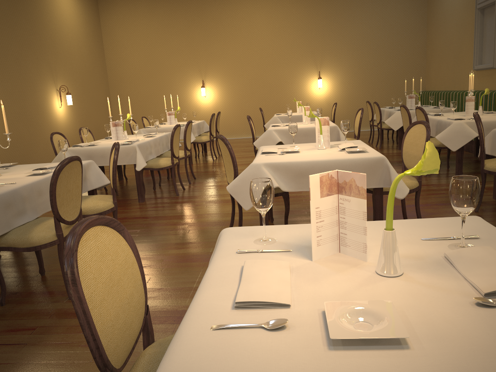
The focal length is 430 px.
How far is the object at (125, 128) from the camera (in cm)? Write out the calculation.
Opposite edges: (127, 116), (126, 138)
Actual span ≈ 32.7 cm
Apparent span = √((127 - 126)² + (138 - 116)²) = 22 px
Distance = focal length × actual span / apparent span = 430 × 32.7 / 22 = 639.1 cm
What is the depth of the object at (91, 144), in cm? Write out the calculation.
Opposite edges: (82, 145), (98, 144)
Actual span ≈ 21.8 cm
Apparent span = √((98 - 82)² + (145 - 144)²) = 16 px
Distance = focal length × actual span / apparent span = 430 × 21.8 / 16 = 585.9 cm
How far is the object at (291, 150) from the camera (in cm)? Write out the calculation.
Opposite edges: (281, 150), (299, 150)
Actual span ≈ 16.3 cm
Apparent span = 299 - 281 = 18 px
Distance = focal length × actual span / apparent span = 430 × 16.3 / 18 = 389.4 cm
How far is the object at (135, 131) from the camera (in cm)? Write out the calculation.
Opposite edges: (132, 123), (136, 140)
Actual span ≈ 23.5 cm
Apparent span = √((136 - 132)² + (140 - 123)²) = 17 px
Distance = focal length × actual span / apparent span = 430 × 23.5 / 17 = 594.4 cm
